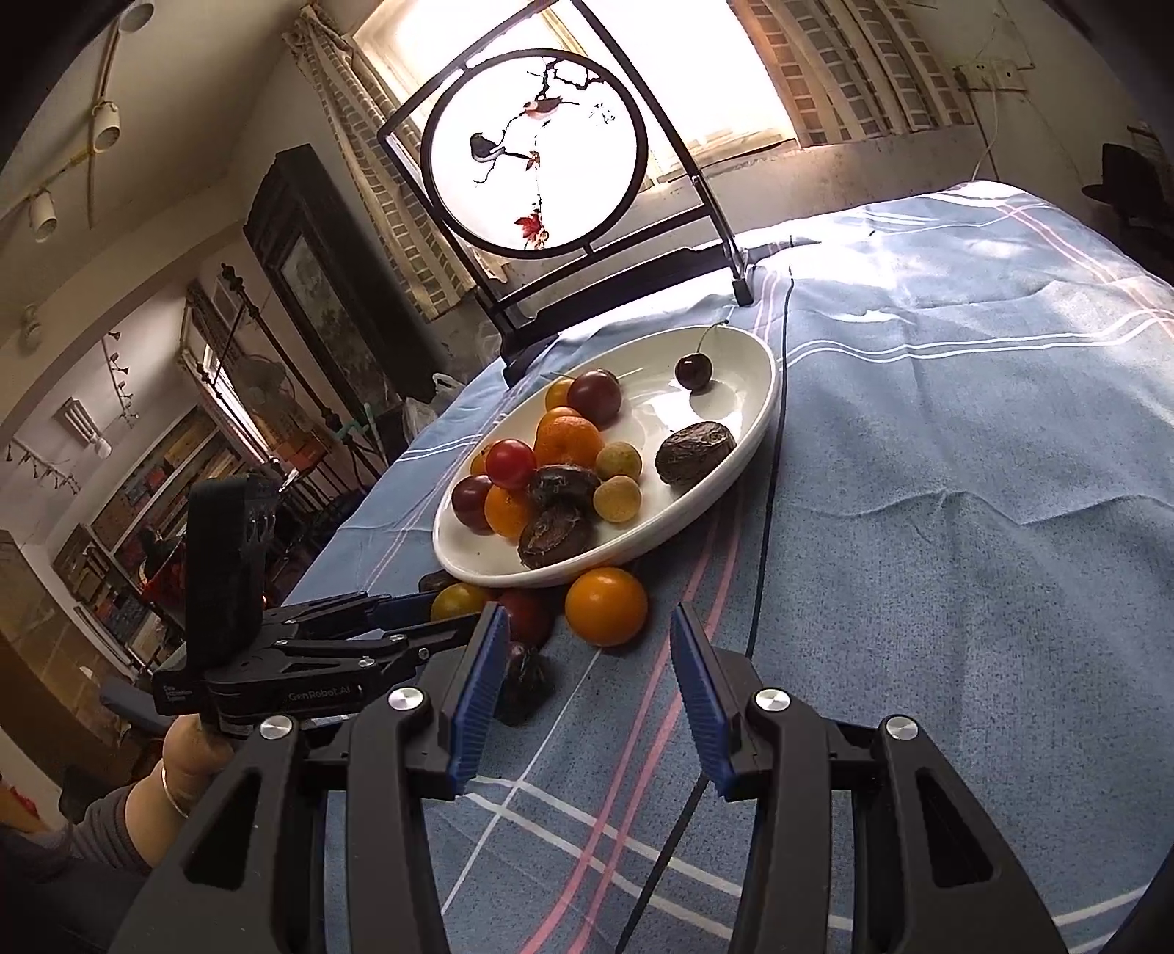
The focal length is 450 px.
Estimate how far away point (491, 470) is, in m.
0.270
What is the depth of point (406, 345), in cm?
159.3
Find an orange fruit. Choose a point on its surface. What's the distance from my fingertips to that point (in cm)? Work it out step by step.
Where the fingertips would meet: at (593, 624), depth ≈ 12.9 cm
Orange fruit: at (606, 606), depth ≈ 18.1 cm
Ahead = object depth - fingertip depth = 18.1 - 12.9 = 5.2 cm
Right of the fingertips ≈ 0.6 cm
Down from the fingertips ≈ 0.7 cm
Straight-line distance = √(ahead² + right² + down²) = √(5.2² + 0.6² + 0.7²) = 5.3 cm
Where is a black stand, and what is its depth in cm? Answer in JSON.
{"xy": [540, 151], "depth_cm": 43.7}
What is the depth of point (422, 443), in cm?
58.2
